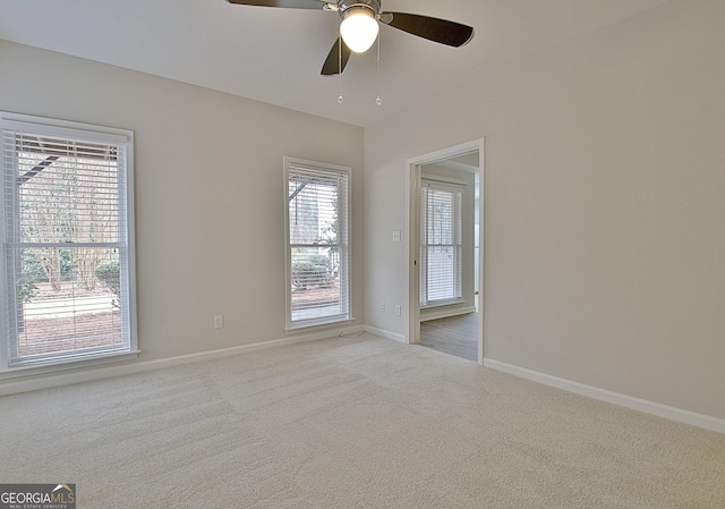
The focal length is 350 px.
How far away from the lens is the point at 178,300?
3.39 m

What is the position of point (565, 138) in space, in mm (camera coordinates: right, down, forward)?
(1608, -913, 2758)

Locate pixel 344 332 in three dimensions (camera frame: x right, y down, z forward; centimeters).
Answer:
(-23, 102, 454)

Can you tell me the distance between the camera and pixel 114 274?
3.11 m

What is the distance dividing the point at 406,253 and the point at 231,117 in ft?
7.92

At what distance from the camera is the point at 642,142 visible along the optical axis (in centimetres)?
238

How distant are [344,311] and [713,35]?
4001mm

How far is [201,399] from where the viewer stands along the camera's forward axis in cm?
264

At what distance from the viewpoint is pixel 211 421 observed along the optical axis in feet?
7.61

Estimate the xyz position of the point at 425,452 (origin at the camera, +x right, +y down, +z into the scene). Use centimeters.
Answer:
(35, 110, 194)

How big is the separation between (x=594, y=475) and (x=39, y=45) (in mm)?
4719

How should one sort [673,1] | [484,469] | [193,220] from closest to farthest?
[484,469]
[673,1]
[193,220]

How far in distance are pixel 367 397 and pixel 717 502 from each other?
6.25ft

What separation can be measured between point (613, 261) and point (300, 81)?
121 inches

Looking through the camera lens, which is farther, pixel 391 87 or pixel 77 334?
pixel 391 87

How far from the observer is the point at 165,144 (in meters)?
3.30

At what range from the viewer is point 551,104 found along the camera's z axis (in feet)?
9.30

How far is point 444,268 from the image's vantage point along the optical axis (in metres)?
5.90

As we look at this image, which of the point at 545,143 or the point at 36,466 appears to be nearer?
the point at 36,466

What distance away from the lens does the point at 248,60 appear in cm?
296

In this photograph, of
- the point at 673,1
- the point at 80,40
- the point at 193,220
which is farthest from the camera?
the point at 193,220

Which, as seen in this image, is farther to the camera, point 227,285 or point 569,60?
point 227,285

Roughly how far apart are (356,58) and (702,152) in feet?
8.20
